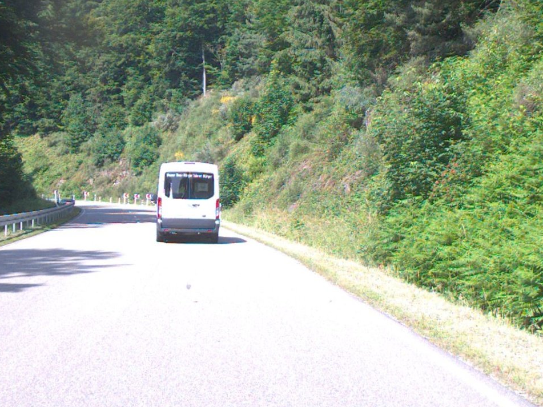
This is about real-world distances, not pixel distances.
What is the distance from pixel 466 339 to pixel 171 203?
18997 millimetres

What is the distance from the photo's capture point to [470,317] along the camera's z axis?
1194 cm

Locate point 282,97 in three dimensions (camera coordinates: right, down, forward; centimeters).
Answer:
(87, -818, 7445)

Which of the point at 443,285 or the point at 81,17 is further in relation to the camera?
the point at 81,17

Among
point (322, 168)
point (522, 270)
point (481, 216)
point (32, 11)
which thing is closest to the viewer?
point (522, 270)

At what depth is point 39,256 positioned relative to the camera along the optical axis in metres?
22.1

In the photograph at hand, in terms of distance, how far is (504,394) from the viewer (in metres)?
7.40

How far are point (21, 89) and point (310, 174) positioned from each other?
17.4 m

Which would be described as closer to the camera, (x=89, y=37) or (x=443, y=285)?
(x=443, y=285)

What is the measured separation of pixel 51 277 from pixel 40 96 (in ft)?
106

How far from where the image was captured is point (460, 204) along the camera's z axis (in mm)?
21590

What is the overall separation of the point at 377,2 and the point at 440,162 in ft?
97.7

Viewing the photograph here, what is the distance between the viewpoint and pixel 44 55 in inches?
1847

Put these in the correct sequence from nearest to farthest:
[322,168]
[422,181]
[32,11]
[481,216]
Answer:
[481,216], [422,181], [32,11], [322,168]

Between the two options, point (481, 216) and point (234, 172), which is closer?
point (481, 216)

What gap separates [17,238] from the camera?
98.6 feet

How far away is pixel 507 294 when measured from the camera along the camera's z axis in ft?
44.7

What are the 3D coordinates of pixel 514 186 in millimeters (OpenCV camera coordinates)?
(4851, -324, 18653)

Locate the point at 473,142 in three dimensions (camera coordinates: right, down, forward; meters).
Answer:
(4.66, -1.35, 21.45)

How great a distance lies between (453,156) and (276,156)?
124ft

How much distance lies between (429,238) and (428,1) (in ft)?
86.5

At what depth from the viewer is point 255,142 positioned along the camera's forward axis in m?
74.6

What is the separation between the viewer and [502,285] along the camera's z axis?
48.5 ft
